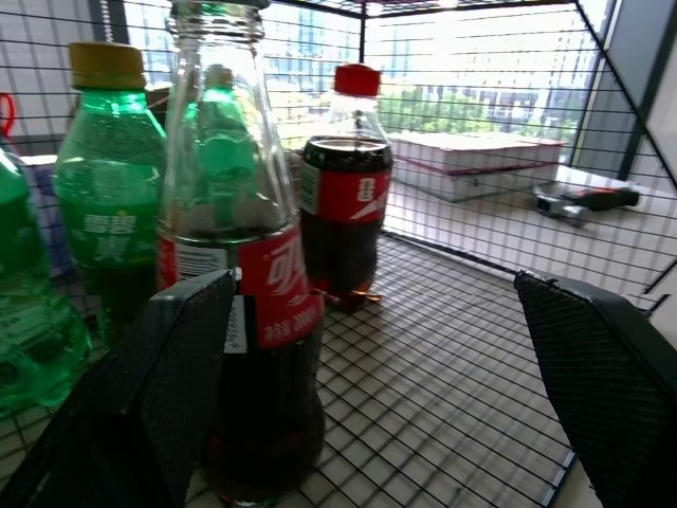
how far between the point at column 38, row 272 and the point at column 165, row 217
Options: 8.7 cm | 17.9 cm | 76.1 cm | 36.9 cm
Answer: 8.7 cm
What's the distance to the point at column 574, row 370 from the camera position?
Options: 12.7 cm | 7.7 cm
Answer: 7.7 cm
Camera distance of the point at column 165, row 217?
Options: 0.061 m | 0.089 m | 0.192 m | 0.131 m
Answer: 0.131 m
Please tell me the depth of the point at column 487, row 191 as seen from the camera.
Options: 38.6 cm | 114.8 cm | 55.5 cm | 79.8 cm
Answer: 55.5 cm
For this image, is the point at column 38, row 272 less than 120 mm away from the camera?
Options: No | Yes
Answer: No
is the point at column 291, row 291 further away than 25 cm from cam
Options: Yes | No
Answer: No
